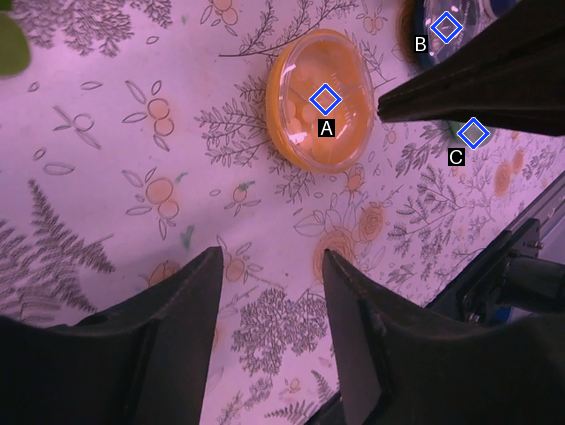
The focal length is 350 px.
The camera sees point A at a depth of 19.9 cm.
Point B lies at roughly 24.3 cm from the camera.
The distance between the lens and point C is 29.0 cm.
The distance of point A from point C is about 16.5 cm.
